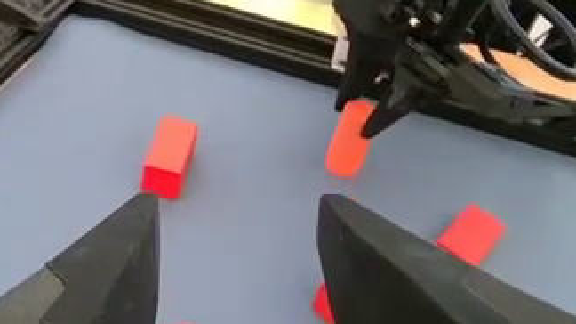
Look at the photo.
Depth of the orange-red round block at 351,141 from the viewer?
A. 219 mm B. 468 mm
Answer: B
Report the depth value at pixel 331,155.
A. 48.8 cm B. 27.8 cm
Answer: A
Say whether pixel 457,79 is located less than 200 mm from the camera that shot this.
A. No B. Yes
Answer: A
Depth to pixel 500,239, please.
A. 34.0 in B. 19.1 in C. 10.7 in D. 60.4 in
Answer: B
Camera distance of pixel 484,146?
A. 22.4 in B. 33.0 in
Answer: A
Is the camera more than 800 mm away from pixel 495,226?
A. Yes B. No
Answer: B
